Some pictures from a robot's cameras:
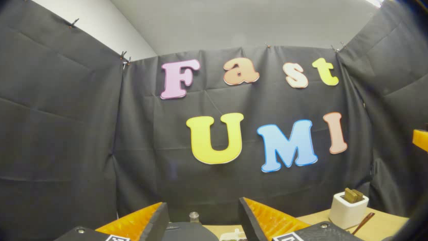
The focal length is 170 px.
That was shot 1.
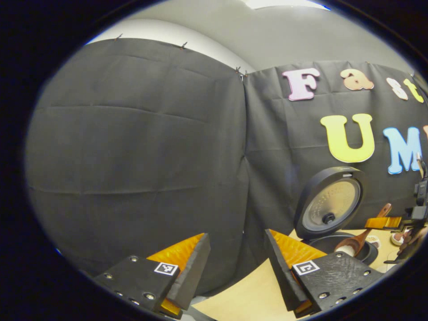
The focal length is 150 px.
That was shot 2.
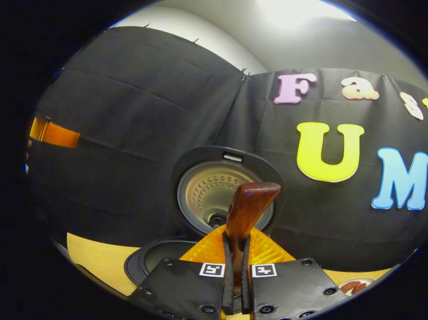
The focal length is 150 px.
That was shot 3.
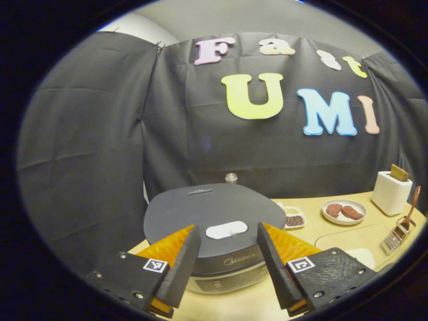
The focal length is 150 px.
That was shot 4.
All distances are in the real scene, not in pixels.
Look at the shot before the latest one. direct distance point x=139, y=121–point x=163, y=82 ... 276 millimeters
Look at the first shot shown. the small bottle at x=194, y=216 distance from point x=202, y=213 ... 340 millimeters
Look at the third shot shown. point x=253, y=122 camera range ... 766 millimeters
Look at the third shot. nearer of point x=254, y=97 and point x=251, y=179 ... point x=251, y=179
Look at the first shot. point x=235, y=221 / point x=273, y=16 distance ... 2982 millimeters
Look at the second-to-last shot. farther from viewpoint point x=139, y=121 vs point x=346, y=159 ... point x=139, y=121
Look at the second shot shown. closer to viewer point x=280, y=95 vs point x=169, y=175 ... point x=169, y=175
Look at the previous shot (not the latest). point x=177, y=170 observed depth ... 242 millimeters
